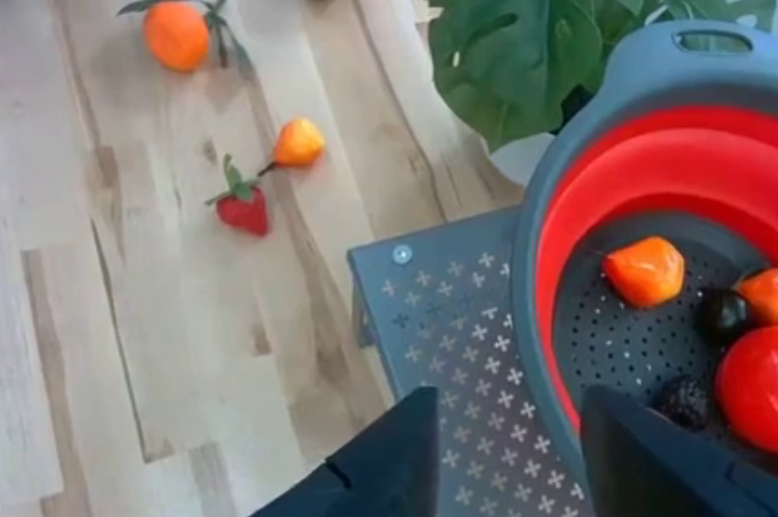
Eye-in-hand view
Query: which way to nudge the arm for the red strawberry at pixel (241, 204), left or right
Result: Left
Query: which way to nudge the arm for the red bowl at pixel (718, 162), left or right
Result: Right
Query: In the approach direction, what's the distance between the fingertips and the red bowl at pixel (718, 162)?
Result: 176 millimetres
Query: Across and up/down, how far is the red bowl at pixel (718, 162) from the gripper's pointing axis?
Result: 102 millimetres to the right / 28 millimetres up
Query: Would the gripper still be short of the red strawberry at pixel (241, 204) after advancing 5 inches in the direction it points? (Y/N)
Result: Y
